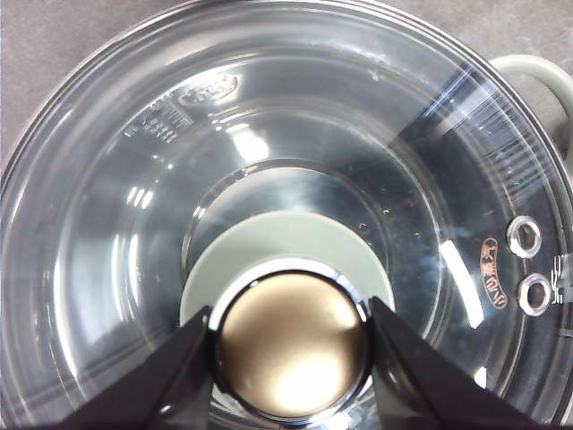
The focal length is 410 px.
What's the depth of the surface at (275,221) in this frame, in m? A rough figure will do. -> 0.11 m
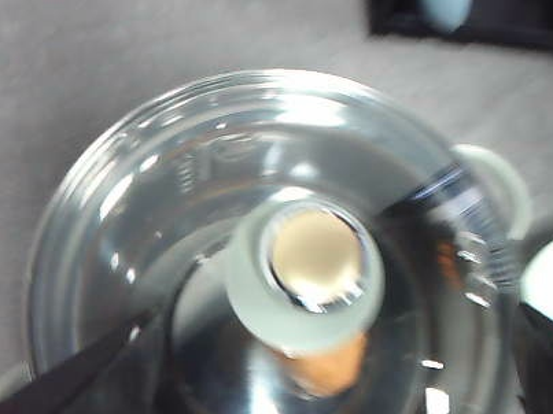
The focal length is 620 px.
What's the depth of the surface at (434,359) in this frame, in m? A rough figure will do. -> 0.38 m
